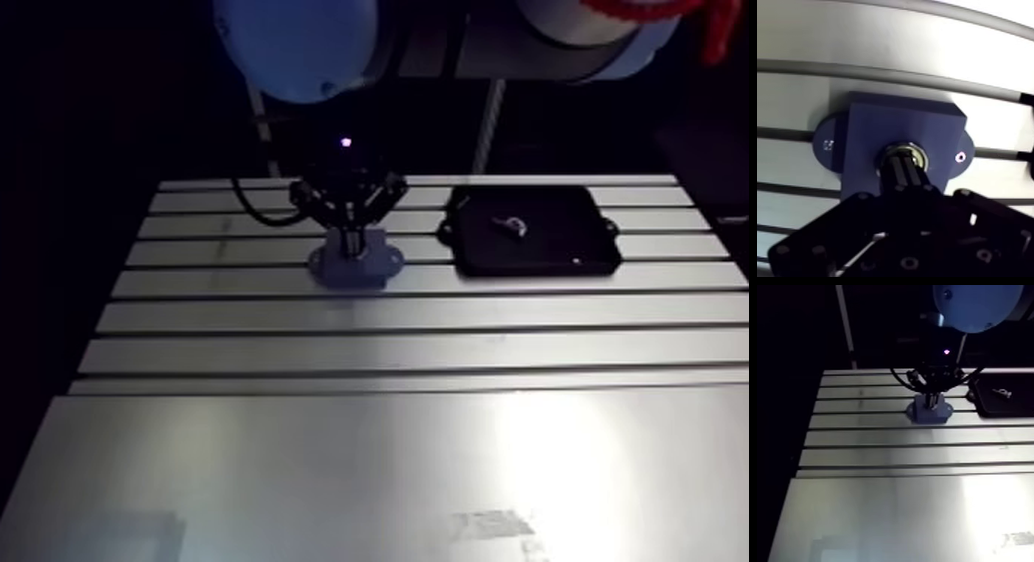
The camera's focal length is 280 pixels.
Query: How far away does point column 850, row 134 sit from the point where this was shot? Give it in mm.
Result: 175
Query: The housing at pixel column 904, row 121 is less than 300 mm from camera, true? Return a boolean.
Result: True
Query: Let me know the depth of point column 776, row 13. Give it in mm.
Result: 153
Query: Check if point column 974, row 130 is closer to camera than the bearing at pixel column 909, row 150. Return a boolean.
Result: False
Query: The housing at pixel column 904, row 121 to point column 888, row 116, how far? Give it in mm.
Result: 11
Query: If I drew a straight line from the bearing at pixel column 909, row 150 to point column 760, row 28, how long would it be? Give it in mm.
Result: 124
